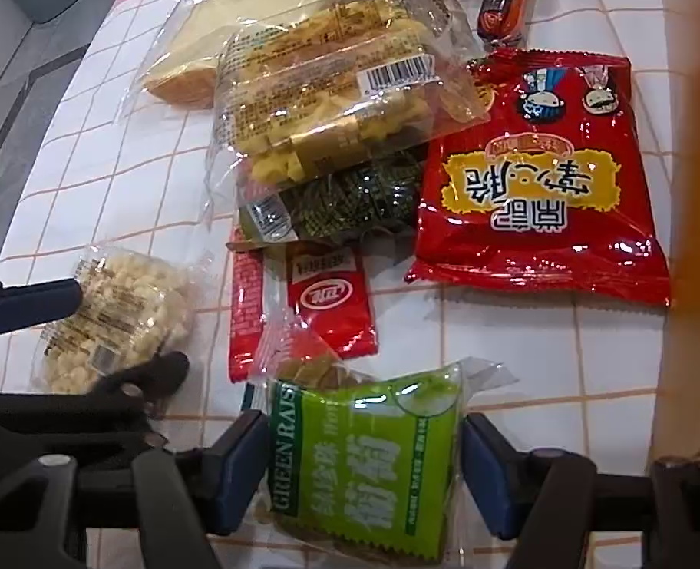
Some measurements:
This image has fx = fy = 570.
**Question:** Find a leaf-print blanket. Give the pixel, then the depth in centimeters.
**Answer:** not in the image

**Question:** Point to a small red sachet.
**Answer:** (329, 300)

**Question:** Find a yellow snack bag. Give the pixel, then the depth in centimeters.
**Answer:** (329, 100), 20.8 centimetres

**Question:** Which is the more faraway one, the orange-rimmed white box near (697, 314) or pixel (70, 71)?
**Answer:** can't see any orange-rimmed white box

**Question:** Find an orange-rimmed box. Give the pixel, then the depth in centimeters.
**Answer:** can't see any orange-rimmed box

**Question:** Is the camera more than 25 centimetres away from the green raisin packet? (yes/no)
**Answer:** no

